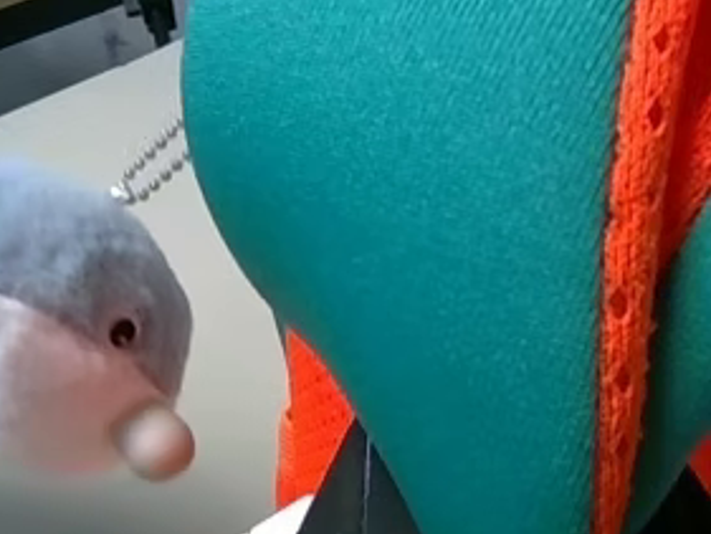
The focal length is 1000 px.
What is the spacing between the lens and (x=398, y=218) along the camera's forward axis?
0.248ft

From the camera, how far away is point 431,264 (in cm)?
7.5

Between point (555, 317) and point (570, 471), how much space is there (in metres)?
0.012

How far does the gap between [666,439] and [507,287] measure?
1.7 centimetres

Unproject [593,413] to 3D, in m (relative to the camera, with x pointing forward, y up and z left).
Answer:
(0.070, -0.011, -0.017)

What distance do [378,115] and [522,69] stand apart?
1.2cm

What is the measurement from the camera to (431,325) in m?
0.076

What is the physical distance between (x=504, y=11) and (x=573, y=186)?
0.013 metres

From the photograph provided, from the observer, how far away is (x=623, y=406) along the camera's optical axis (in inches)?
2.75

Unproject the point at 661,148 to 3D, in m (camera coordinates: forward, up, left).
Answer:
(0.067, 0.008, -0.021)

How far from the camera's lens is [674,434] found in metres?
0.073

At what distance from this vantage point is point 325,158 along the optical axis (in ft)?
0.256

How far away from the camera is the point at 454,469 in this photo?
7.8cm

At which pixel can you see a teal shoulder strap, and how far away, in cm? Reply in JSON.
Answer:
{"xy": [428, 112], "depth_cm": 7.3}

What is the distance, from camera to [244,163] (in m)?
0.083
